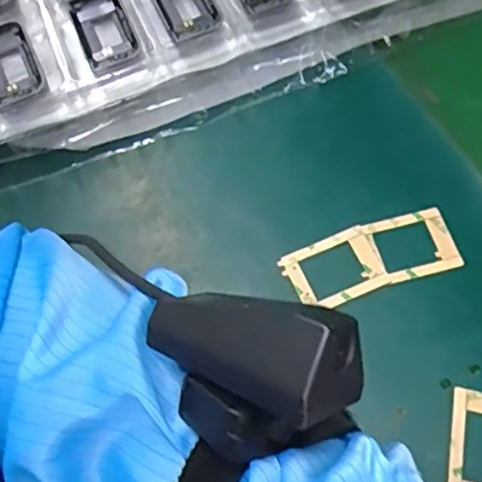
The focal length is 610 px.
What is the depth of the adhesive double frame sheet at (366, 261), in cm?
36.2
